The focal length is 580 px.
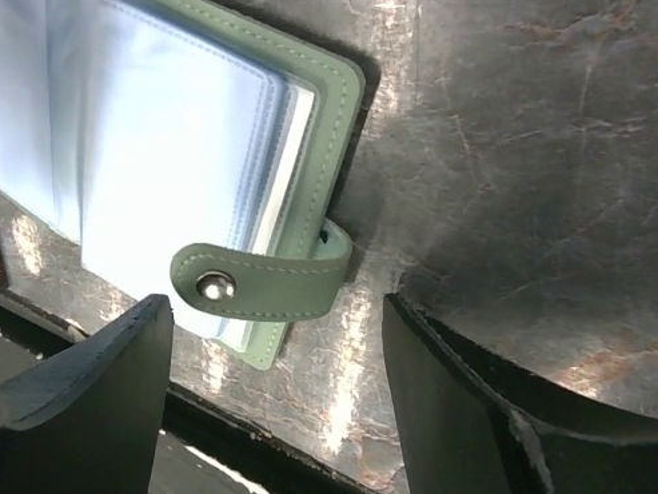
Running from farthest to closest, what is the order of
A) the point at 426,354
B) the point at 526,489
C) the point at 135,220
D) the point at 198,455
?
the point at 198,455, the point at 135,220, the point at 426,354, the point at 526,489

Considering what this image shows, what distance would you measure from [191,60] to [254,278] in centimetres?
5.5

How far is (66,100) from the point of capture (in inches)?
6.62

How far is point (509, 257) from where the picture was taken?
0.13m

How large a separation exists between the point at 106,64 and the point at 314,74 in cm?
5.8

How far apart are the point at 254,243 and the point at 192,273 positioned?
2.4 cm

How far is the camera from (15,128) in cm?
18.7

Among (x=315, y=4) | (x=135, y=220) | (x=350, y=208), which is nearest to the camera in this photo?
(x=315, y=4)

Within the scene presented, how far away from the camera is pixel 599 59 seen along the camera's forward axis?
0.11m

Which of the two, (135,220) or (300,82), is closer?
(300,82)

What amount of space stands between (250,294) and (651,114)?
0.303 ft

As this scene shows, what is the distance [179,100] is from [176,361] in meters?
0.11

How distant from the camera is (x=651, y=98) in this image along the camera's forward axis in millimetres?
106

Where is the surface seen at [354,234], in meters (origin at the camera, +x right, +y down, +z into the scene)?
(0.006, -0.003, 0.151)

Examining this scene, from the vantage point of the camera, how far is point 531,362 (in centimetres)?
14.3

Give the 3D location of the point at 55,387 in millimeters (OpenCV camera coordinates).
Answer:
(-40, 21, 82)

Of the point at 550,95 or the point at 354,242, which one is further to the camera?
the point at 354,242

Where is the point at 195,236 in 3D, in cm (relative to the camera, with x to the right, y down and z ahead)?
(-3.8, -0.3, 16.2)

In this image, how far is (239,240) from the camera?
0.16 metres

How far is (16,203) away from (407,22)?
0.582 ft

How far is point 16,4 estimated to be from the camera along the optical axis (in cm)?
15.7

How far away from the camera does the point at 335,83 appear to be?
131 millimetres

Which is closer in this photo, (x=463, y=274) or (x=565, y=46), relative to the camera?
(x=565, y=46)
